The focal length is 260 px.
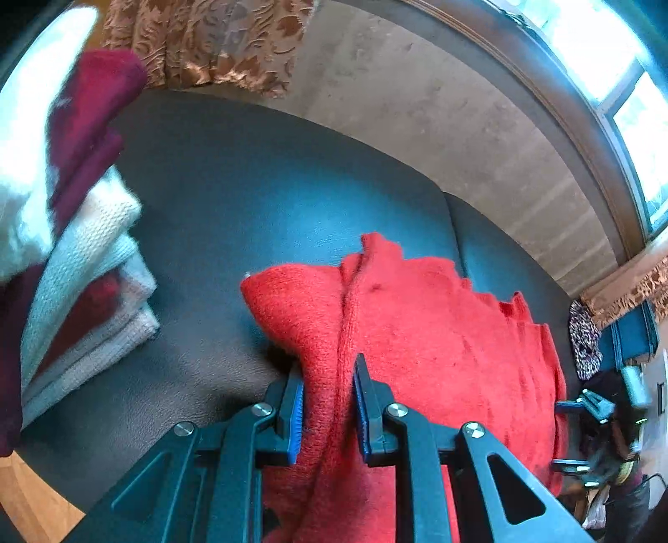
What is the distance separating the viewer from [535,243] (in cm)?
66.3

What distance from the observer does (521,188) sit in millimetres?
541

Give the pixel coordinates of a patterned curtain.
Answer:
(208, 37)

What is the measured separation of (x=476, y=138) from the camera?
48.7cm

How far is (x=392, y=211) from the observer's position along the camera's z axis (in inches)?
11.80

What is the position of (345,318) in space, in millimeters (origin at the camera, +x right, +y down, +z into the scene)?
(7, 16, 130)

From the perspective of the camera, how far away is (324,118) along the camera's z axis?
56.2 centimetres

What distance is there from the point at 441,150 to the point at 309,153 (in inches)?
17.61

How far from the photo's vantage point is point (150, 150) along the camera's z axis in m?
0.204

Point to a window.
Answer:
(605, 54)

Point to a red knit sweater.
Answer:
(417, 334)

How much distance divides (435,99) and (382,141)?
0.614ft

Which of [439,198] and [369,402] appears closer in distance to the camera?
[369,402]

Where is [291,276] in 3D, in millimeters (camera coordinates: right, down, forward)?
(-21, -6, 133)

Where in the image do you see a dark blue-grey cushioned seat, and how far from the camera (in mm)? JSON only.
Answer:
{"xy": [250, 208], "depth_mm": 219}

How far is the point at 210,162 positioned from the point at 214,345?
0.627 ft

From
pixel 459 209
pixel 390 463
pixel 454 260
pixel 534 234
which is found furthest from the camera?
pixel 534 234

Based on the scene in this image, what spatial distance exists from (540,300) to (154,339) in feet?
2.004

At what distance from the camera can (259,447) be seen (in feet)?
0.203

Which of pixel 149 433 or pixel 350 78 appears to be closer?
pixel 149 433

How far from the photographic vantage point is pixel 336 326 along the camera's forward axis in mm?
124
